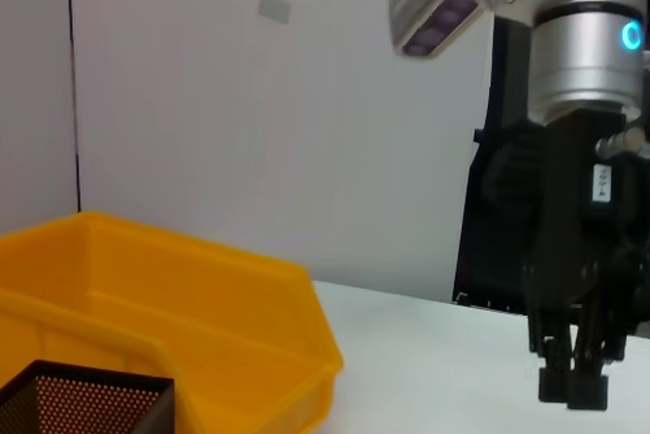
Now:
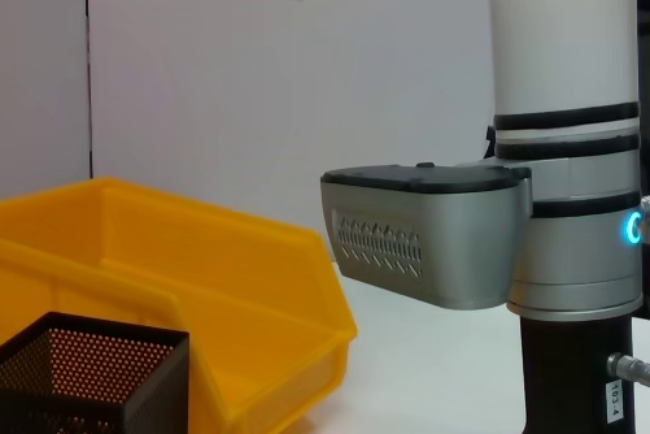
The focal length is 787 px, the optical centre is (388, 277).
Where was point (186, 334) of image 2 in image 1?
[171, 381]
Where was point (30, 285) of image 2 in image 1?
[17, 328]
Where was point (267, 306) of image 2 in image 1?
[254, 338]
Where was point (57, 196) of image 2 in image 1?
[44, 233]
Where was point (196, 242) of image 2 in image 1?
[183, 275]
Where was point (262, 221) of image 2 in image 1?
[248, 255]
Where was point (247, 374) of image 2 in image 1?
[235, 406]
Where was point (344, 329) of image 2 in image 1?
[331, 362]
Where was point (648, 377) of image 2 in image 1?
moved
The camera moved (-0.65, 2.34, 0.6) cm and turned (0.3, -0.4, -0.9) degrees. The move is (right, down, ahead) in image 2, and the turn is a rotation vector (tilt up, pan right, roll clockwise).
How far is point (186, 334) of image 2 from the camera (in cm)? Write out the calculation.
Match in image 1: (171, 381)
Lens distortion: small
With the camera's turn undone = (171, 381) rotated by (-0.3, 0.4, 0.9) degrees = (175, 382)
Parallax in y = 382 - 334 = 48 px
Pixels from centre = 382 - 277 = 105 px
Depth = (focal length * move down - pixels from centre * move ahead) / parallax = (787 * 2.34 - 105 * 0.6) / 48 = (1841.58 - 63) / 48 = 1778.58 / 48 = 37.1 cm
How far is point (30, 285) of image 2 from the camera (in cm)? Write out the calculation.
Match in image 1: (17, 328)
Lens distortion: small
With the camera's turn undone = (17, 328) rotated by (-0.3, 0.4, 0.9) degrees = (23, 326)
Parallax in y = 326 - 285 = 41 px
Pixels from centre = 326 - 277 = 49 px
Depth = (focal length * move down - pixels from centre * move ahead) / parallax = (787 * 2.34 - 49 * 0.6) / 41 = (1841.58 - 29.4) / 41 = 1812.18 / 41 = 44.2 cm
